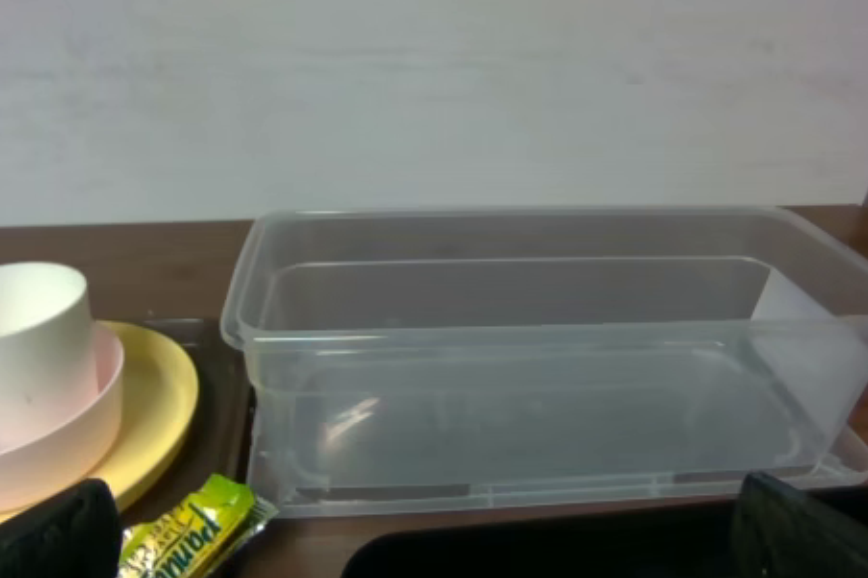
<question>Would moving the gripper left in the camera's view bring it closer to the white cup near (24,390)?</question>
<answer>yes</answer>
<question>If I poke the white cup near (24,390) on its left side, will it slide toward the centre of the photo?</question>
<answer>yes</answer>
